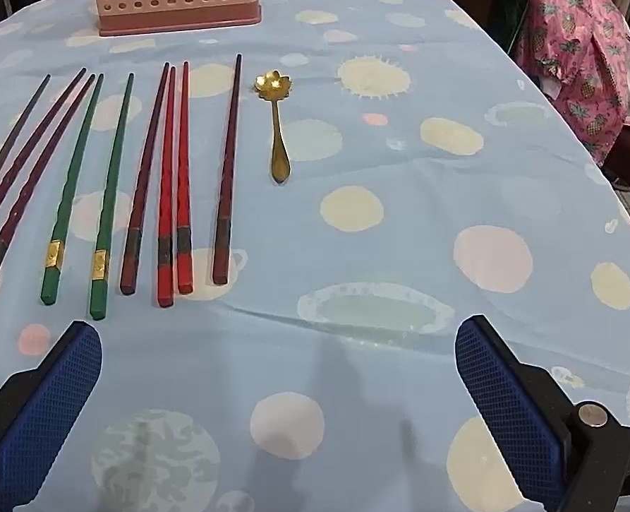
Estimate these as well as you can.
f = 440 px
Guess how far the spot at pixel (13, 49) is from the lens. Tell me briefly.
Answer:
38.8 cm or so.
Looking from the camera, how much further away is the spot at pixel (538, 43) than the spot at pixel (331, 392)? Tell me briefly.
Answer:
The spot at pixel (538, 43) is 60.5 cm farther back.
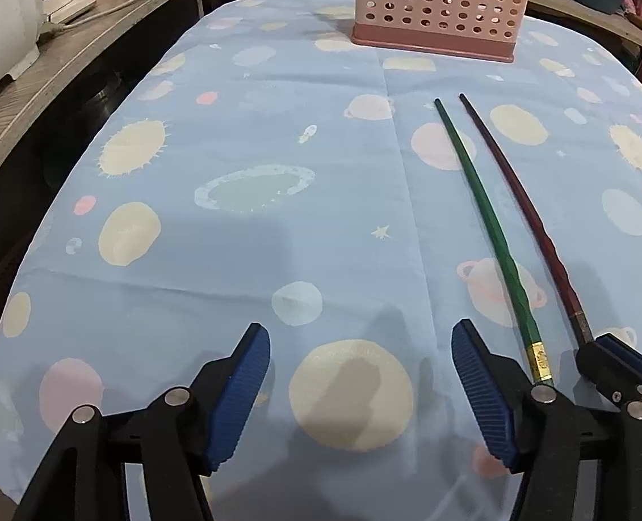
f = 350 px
Guess how far the spot at pixel (452, 90) is from the lens. Tell me briefly.
Answer:
25.9 cm or so.
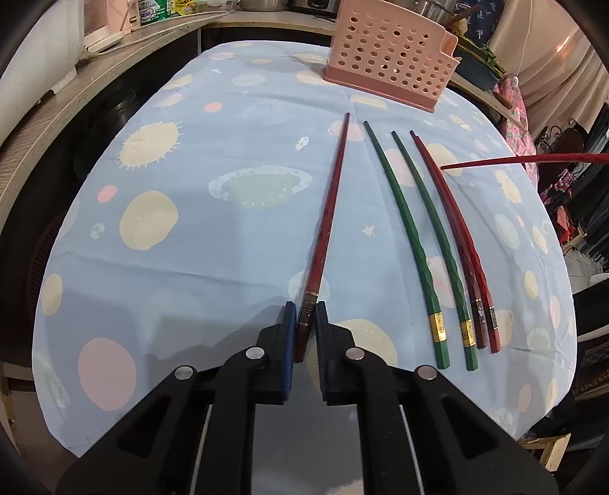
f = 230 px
Guess how far the spot at pixel (253, 192) is from the lens. Tell me briefly.
Answer:
15.8 cm or so.
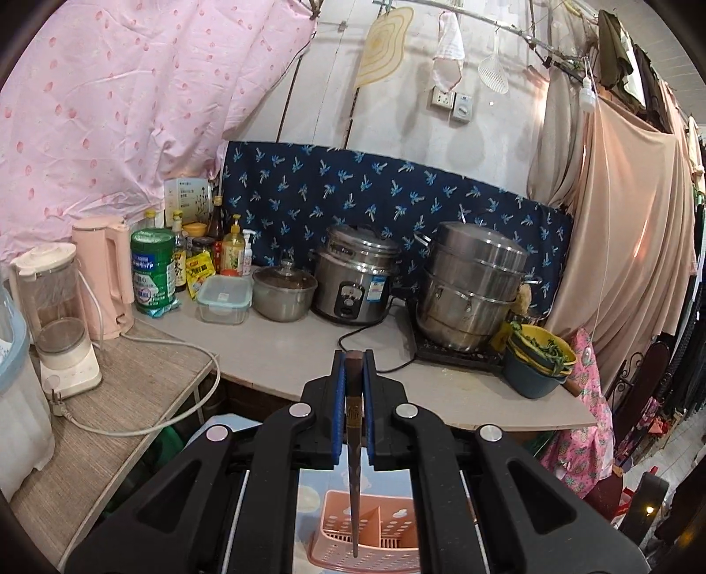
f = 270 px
Guess how far the spot at pixel (575, 270) is from the lens. Tell me briefly.
Answer:
79.4 cm or so.
